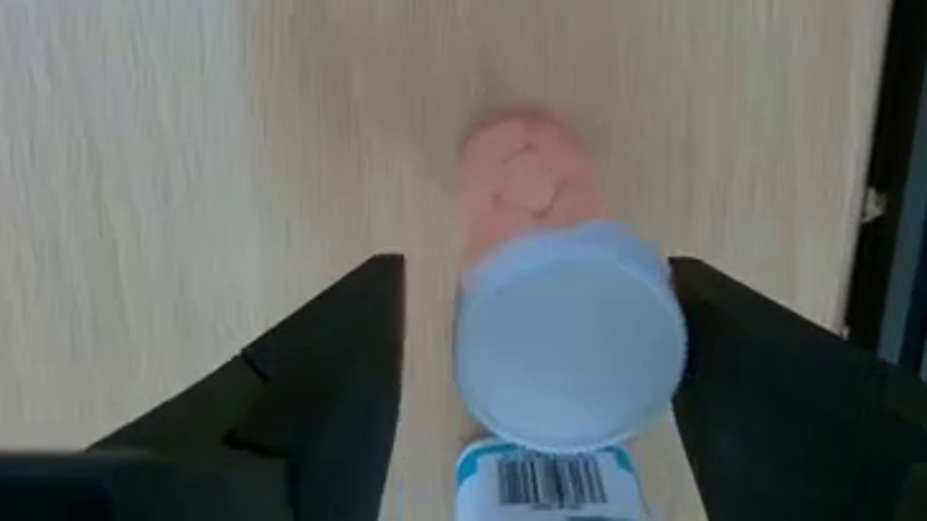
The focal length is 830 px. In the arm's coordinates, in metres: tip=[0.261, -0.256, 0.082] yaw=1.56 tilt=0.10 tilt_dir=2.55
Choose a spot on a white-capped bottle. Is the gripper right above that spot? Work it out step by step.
White-capped bottle: at (567, 344)
Spot straight below the gripper: (538, 297)
Offset right in the picture ≈ 0.001 m
Offset up in the picture ≈ 0.002 m
Picture right, in the arm's axes = (cos(yaw), sin(yaw)) = (cos(1.56), sin(1.56)) = (0.011, 1.000)
Picture up, in the arm's axes = (-sin(yaw), cos(yaw)) = (-1.000, 0.011)
Move = offset right × picture right + offset up × picture up = 0.001 × (0.011, 1.000) + 0.002 × (-1.000, 0.011) = (-0.002, 0.001) m
Goal = tip + move = (0.261, -0.256) + (-0.002, 0.001) = (0.259, -0.255) m
Length of the move = √((-0.002)² + 0.001²) = 0.002 m
Lined up (within 0.02 m)? 0.002 < 0.02, so yes
